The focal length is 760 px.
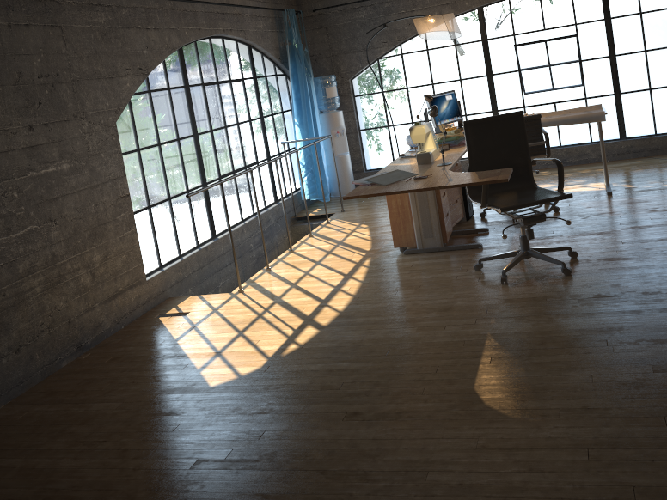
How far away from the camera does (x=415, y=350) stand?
3997 millimetres

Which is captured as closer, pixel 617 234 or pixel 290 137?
pixel 617 234

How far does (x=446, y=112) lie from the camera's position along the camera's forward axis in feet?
23.6

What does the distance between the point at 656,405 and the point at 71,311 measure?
335 cm

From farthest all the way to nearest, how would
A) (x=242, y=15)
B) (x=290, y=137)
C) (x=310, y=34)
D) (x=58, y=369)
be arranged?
(x=290, y=137) → (x=310, y=34) → (x=242, y=15) → (x=58, y=369)

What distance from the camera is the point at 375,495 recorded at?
2761mm

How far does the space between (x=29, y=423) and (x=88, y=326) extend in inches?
42.7

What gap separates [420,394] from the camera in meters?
3.48

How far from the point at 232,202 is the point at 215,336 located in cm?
1647

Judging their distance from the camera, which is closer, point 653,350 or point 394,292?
point 653,350

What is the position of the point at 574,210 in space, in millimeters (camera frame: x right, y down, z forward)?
(2045, -342, 6473)

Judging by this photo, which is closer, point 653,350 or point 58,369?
point 653,350

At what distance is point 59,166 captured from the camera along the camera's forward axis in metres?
4.71

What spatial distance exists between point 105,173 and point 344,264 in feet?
6.36

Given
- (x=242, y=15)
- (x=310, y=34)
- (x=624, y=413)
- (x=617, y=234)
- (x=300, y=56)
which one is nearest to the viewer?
(x=624, y=413)

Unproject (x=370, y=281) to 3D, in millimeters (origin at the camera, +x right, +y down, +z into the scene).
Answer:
(260, 213, 5372)

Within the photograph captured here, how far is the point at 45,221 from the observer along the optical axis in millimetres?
4574

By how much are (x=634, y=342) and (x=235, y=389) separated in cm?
193

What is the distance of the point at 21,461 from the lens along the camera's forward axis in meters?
3.49

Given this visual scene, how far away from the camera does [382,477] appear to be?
286cm

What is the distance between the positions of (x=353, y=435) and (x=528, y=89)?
19382 millimetres

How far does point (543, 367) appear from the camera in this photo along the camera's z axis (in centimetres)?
354

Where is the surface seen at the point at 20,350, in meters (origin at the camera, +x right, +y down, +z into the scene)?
(-1.75, 0.55, 4.33)
